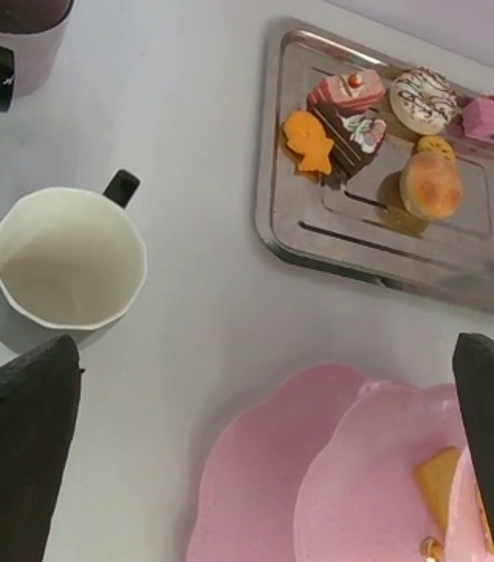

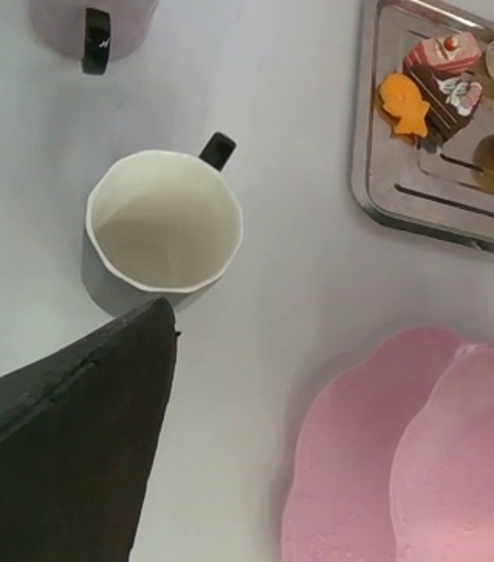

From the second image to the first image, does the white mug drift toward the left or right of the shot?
left

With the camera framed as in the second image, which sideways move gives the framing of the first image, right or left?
right

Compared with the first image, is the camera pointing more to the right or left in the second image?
left

